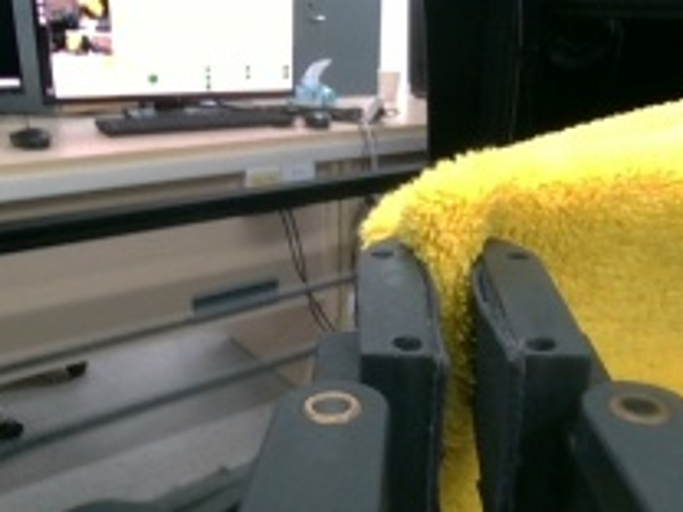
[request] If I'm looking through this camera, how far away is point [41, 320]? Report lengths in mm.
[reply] Approximately 1374 mm.
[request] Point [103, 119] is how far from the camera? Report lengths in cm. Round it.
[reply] 156 cm.
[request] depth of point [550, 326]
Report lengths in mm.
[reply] Maybe 81 mm.
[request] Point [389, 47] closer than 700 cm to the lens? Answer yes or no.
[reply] yes
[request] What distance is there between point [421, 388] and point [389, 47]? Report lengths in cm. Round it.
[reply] Just about 512 cm.
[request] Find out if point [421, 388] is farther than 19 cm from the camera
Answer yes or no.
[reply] no
